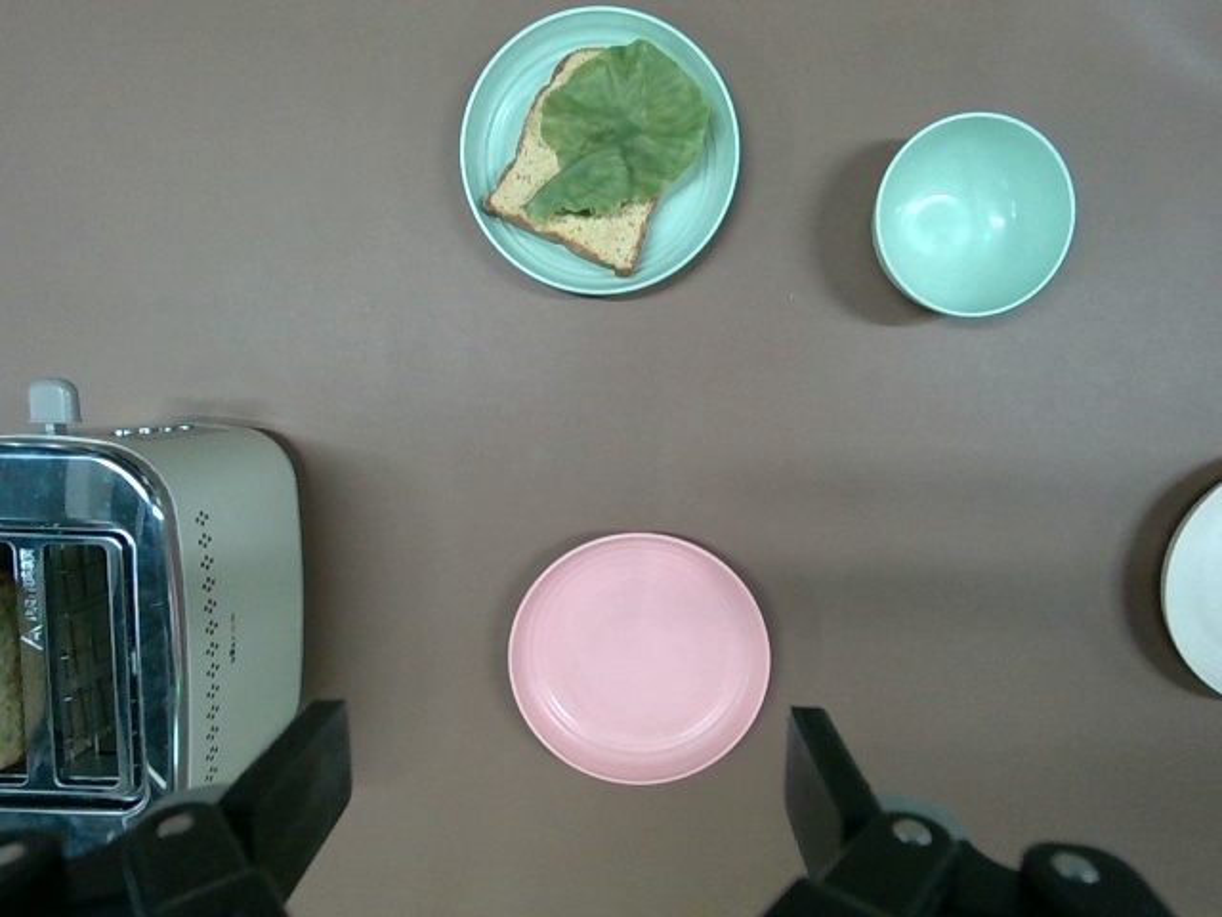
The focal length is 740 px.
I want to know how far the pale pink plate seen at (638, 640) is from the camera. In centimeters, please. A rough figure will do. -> 58 cm.
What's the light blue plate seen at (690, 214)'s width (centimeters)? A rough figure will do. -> 20 cm.
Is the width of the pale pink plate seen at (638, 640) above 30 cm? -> Nope.
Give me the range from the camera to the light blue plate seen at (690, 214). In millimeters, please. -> 540 mm.
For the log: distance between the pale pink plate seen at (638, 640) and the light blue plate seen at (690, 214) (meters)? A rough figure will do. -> 0.32 m.
